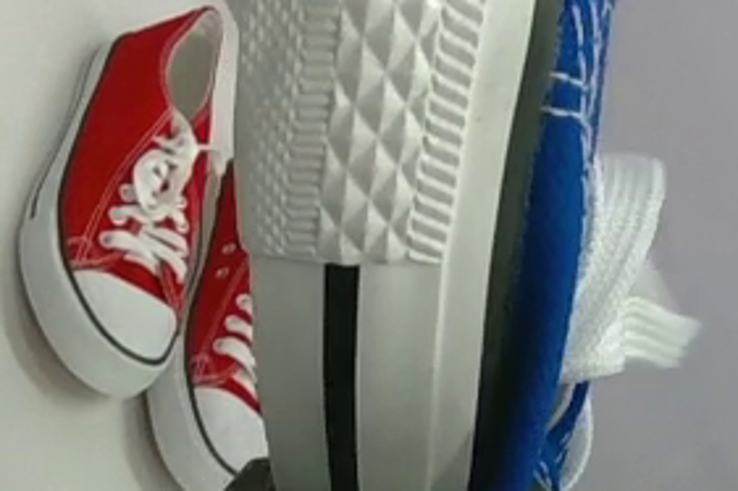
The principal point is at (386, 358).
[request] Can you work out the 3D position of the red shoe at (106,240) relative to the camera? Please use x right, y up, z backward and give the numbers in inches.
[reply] -5.6, 2.4, -20.7
